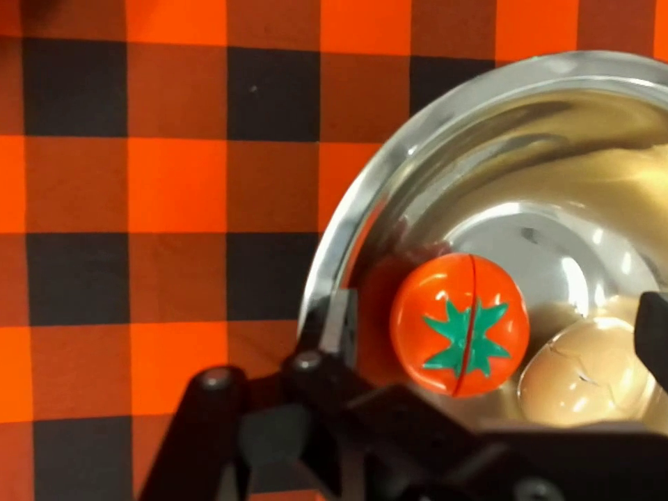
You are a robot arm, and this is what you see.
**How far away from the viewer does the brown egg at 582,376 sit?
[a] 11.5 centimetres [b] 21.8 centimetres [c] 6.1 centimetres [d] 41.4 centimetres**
[b] 21.8 centimetres

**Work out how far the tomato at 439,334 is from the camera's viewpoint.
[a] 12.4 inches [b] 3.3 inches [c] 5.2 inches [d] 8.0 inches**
[d] 8.0 inches

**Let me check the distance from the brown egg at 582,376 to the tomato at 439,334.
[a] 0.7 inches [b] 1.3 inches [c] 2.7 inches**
[c] 2.7 inches

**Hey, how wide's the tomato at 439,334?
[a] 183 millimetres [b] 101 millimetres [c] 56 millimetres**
[c] 56 millimetres

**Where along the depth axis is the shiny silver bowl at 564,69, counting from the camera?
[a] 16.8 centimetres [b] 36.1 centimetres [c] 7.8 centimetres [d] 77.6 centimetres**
[a] 16.8 centimetres

